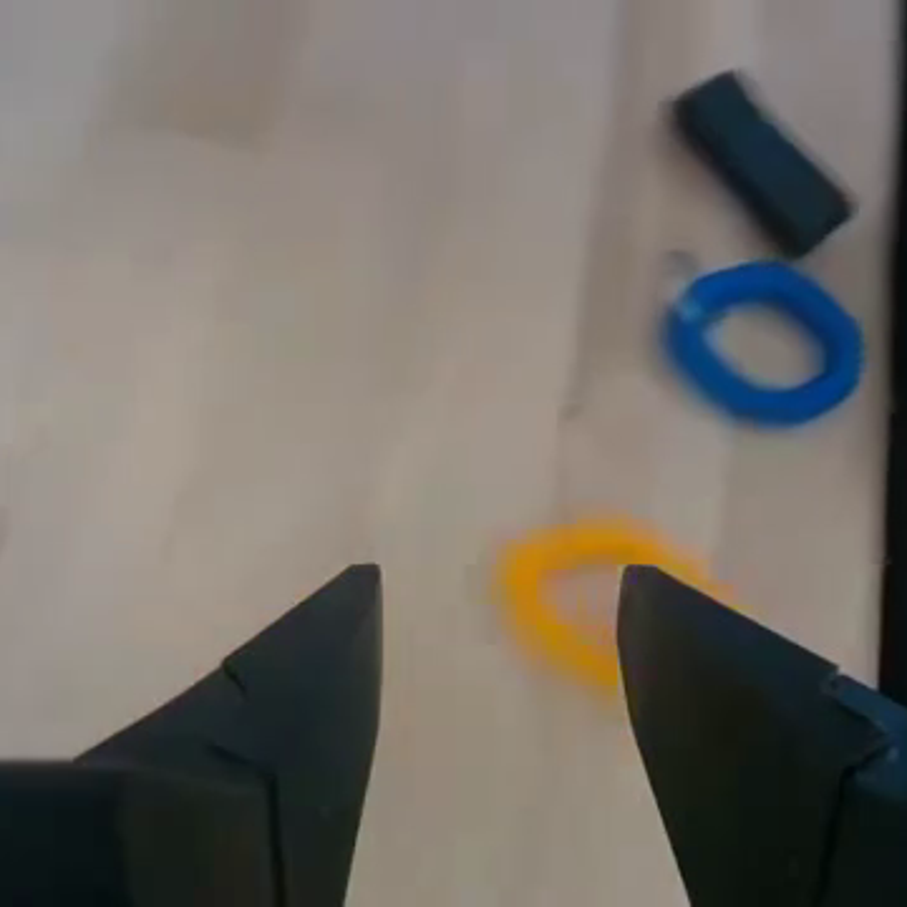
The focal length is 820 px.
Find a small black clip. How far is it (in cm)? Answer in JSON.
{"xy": [762, 154], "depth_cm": 23.4}
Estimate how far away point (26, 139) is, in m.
0.221
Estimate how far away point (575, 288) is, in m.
0.232
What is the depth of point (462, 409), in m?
0.219
